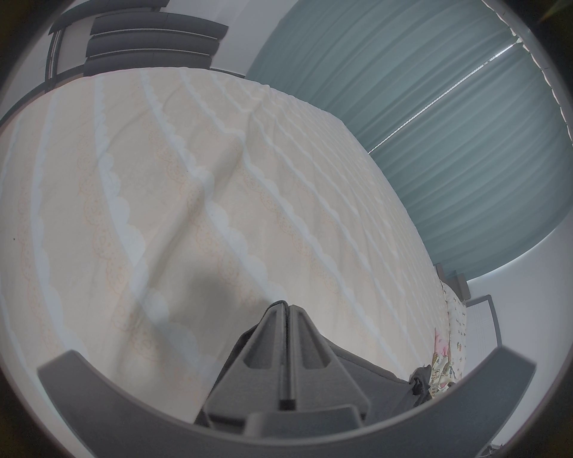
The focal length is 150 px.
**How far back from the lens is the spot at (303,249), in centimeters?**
The depth is 17.2 centimeters.

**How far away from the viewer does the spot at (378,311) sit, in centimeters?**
Its depth is about 21.1 centimeters.

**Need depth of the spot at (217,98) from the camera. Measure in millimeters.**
The spot at (217,98) sits about 208 millimeters away.

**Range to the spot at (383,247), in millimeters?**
It's about 326 millimeters away.

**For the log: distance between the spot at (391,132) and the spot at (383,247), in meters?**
1.270 meters or so.

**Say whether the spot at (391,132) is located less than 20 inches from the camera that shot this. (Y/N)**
N

